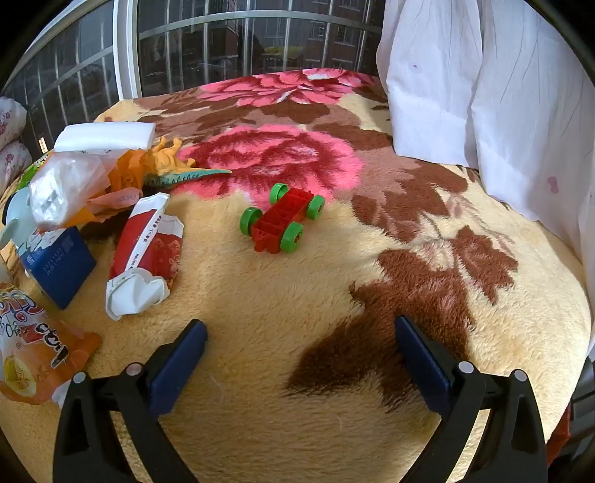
The range from the camera to point x=383, y=411 is 0.072 metres.
From where the picture was taken, point x=383, y=141 is about 0.272 metres away.
Given point x=363, y=194 and point x=150, y=88, the farther one from the lens is point x=150, y=88.
Point x=419, y=319 appears at a camera distance of 0.104 metres.
The actual distance between point x=383, y=141 and point x=150, y=88 is close to 0.604 metres.
The distance from the camera to point x=429, y=314 comes out to 0.105 metres.
A straight line from point x=273, y=200 to point x=363, y=194 would be 0.084 metres long.
From where the picture was taken, point x=273, y=200 is about 0.170 metres away.
